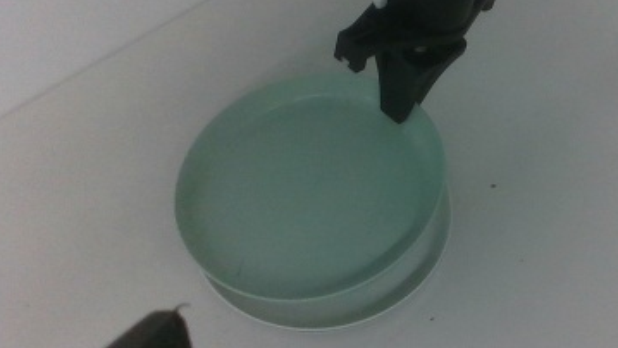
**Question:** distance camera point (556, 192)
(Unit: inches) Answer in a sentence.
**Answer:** Point (556, 192) sits 23.0 inches from the camera.

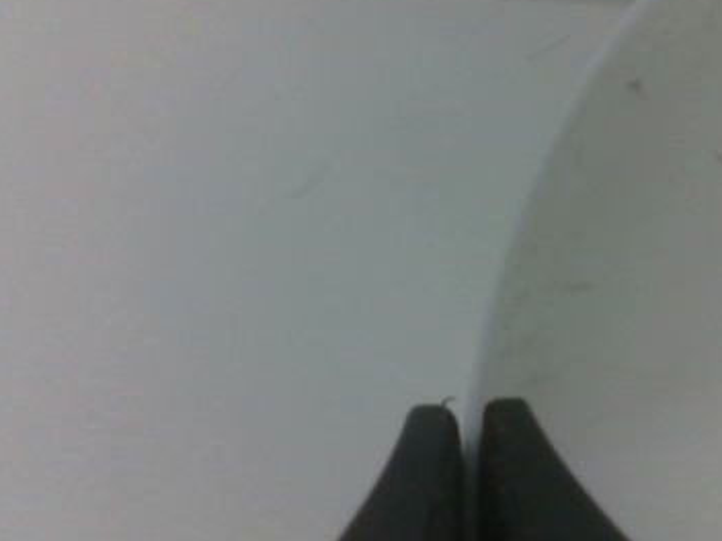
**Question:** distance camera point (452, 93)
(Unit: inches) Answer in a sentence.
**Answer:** Point (452, 93) sits 8.8 inches from the camera.

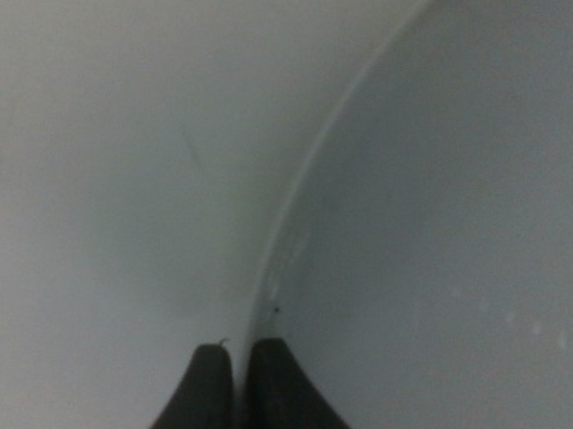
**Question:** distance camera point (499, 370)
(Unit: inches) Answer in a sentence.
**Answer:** Point (499, 370) sits 5.8 inches from the camera.

